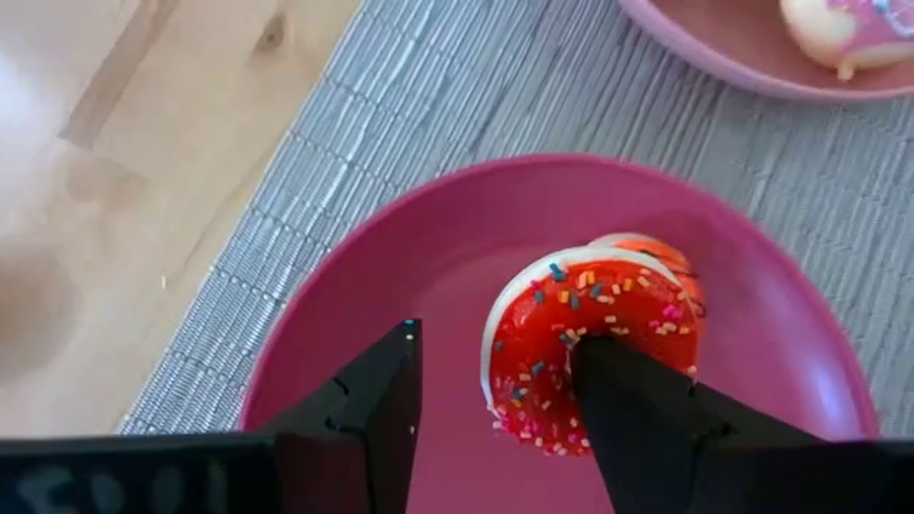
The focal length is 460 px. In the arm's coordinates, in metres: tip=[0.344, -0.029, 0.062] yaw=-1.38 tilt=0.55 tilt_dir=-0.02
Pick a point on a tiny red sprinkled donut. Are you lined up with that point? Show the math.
Tiny red sprinkled donut: at (536, 321)
Spot straight below the gripper: (503, 341)
Gap right in the picture ≈ 0.004 m
Gap up in the picture ≈ 0.003 m
Picture right, in the arm's axes = (cos(yaw), sin(yaw)) = (cos(-1.38), sin(-1.38)) = (0.190, -0.982)
Picture up, in the arm's axes = (-sin(yaw), cos(yaw)) = (0.982, 0.190)
Move = gap right · picture right + gap up · picture up = 0.004 · (0.190, -0.982) + 0.003 · (0.982, 0.190) = (0.004, -0.003) m
Target = tip + move = (0.344, -0.029) + (0.004, -0.003) = (0.348, -0.032) m
Length of the move = √(0.004² + (-0.003)²) = 0.005 m
Lined up (within 0.02 m)? 0.005 < 0.02, so yes
